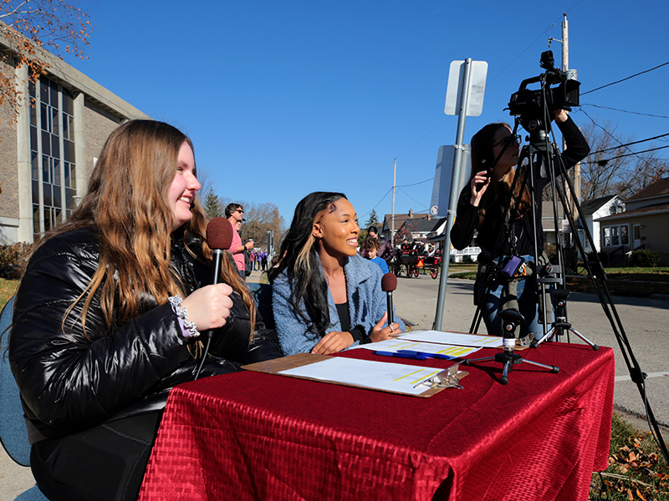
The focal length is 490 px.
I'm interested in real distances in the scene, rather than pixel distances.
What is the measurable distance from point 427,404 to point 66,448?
111 centimetres

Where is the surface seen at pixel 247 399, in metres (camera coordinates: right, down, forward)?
(-0.21, 0.36, 1.18)

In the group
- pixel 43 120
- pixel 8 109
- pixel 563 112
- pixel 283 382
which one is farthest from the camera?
pixel 43 120

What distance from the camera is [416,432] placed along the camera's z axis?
3.10 feet

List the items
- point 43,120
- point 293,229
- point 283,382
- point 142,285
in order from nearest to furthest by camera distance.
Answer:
point 283,382
point 142,285
point 293,229
point 43,120

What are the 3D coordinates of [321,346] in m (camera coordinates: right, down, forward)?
(-0.06, 0.48, 2.45)

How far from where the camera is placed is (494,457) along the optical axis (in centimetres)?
105

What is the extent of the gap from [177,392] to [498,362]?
99cm

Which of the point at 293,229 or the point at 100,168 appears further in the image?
the point at 293,229

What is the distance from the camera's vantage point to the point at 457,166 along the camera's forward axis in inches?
157

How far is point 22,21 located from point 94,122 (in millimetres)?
23866

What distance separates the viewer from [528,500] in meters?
1.31

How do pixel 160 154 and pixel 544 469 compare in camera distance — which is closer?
pixel 544 469

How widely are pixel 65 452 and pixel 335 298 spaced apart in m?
1.90

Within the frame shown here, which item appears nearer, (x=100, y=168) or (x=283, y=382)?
(x=283, y=382)

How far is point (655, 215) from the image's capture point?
33.1 metres

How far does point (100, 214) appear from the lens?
5.85 ft

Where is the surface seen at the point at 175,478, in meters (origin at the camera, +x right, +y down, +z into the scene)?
(-0.41, 0.59, 1.27)

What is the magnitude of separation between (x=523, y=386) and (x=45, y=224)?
3114cm

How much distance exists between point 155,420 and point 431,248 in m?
27.9

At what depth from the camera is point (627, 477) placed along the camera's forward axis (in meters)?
2.78

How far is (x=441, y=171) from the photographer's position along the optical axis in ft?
14.5

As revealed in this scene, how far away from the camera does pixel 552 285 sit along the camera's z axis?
2964 millimetres
